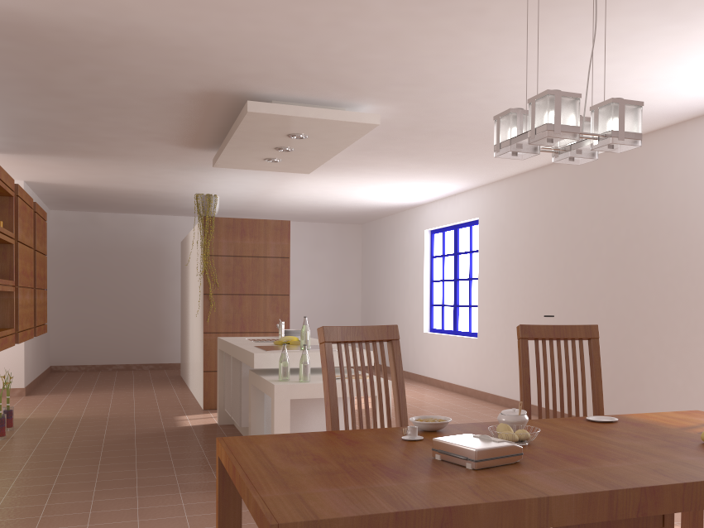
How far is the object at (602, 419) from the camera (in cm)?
255.3
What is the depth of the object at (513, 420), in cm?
227.0
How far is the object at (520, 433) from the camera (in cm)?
213.3
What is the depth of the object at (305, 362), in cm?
451.8
